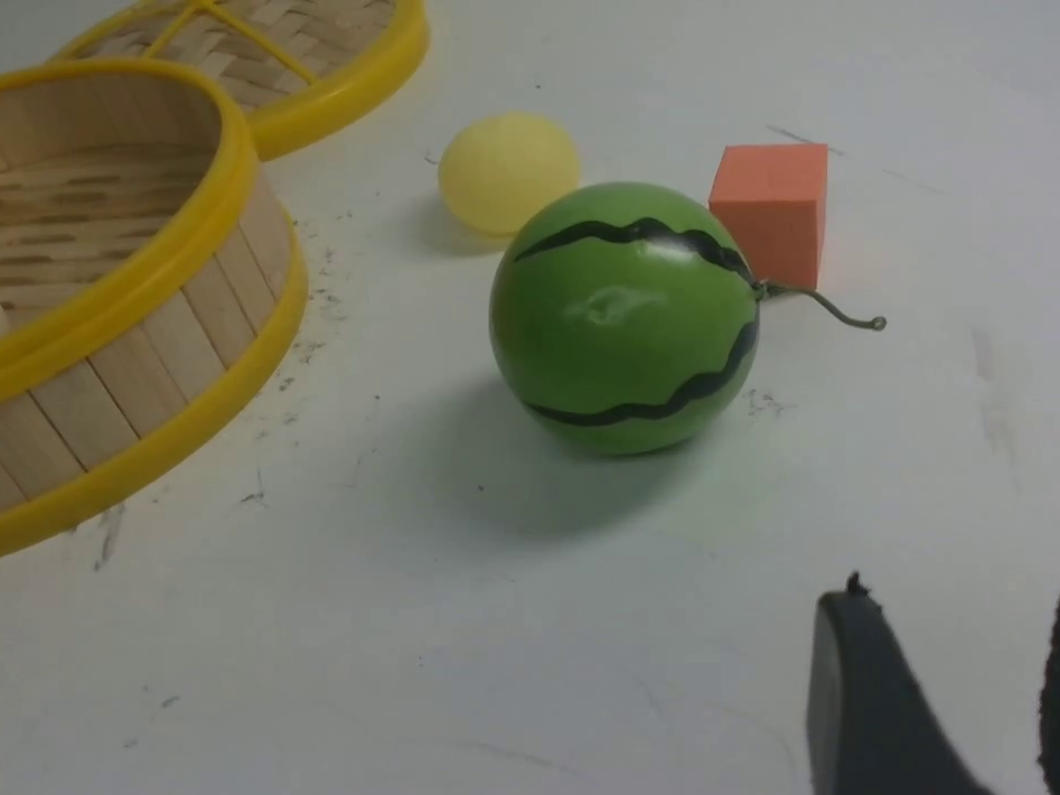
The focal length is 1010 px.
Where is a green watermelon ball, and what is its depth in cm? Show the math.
Location: (626, 319)
Edge pixels: (593, 451), (730, 233)
Size in the image = √((730 − 593)² + (451 − 233)²) = 257 px
Physical size ≈ 7.0 cm
Depth = focal length × physical size / size in the image = 1010 × 7.0 / 257 = 27.5 cm
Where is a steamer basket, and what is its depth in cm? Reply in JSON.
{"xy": [50, 343], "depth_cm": 29.3}
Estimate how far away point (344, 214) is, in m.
0.434
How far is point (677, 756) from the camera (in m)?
0.233
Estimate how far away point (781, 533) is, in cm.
27.4
